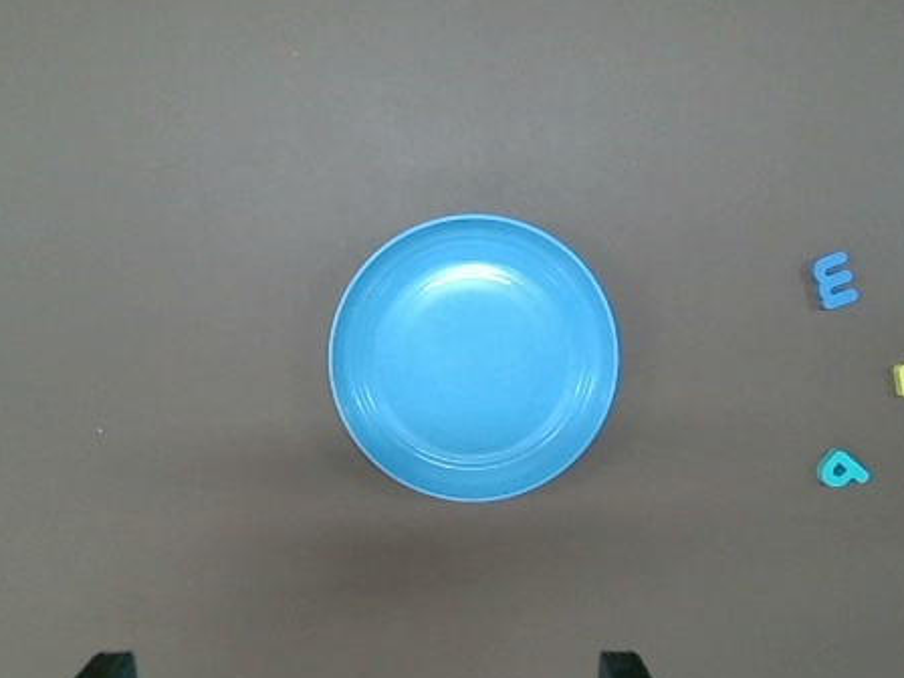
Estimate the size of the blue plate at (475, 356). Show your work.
True size ≈ 19.6 cm
Opposite edges: (473, 214), (473, 499)
Size in the image = 499 - 214 = 285 px
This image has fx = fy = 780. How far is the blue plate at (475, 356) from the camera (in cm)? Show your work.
Depth = focal length · true size / size in the image = 780 · 19.6 / 285 = 53.6 cm
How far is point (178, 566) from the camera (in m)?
0.586
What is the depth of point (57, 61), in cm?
53.9
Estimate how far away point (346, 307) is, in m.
0.534
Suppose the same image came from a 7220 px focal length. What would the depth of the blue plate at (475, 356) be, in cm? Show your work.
Depth = focal length · true size / size in the image = 7220 · 19.6 / 285 = 496.5 cm
